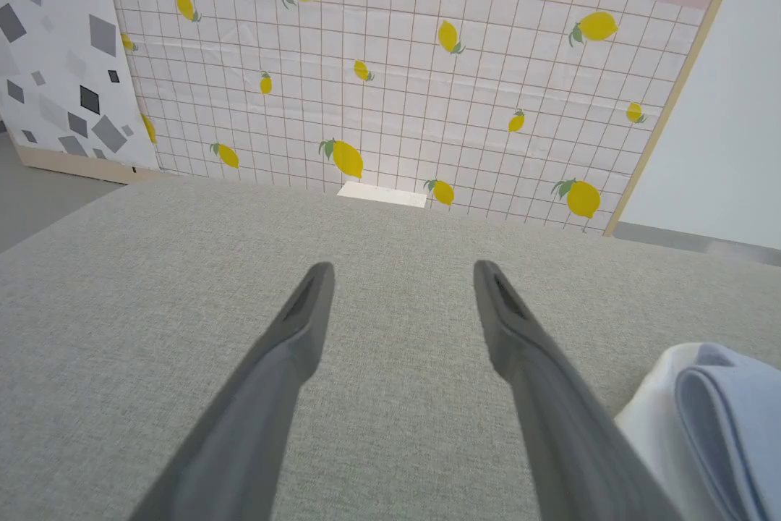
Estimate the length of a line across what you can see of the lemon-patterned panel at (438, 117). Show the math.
Real size ≈ 125.7 cm
Endpoints: (148, 117), (661, 117)
Size in the image = 661 - 148 = 513 px
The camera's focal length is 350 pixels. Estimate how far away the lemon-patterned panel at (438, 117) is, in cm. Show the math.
Depth = focal length * real size / size in the image = 350 * 125.7 / 513 = 85.8 cm
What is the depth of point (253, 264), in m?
0.28
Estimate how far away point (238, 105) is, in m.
0.88
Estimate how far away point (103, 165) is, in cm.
107.6
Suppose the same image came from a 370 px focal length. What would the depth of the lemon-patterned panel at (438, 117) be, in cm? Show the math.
Depth = focal length * real size / size in the image = 370 * 125.7 / 513 = 90.7 cm
